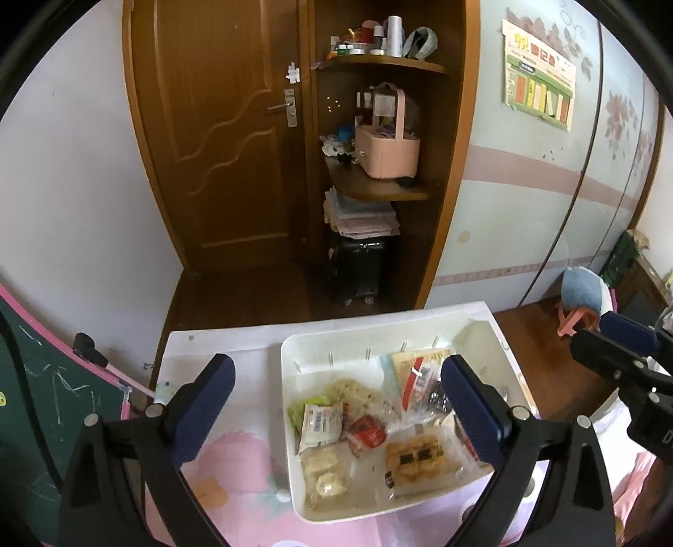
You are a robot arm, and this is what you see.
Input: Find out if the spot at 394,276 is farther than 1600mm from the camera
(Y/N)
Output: N
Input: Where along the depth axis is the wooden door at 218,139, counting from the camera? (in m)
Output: 0.993m
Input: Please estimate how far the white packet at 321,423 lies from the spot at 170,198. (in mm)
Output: 1381mm
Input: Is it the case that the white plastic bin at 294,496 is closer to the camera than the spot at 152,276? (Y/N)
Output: Y
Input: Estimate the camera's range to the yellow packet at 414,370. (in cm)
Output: 33.8cm
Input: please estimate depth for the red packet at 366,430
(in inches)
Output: 11.1in
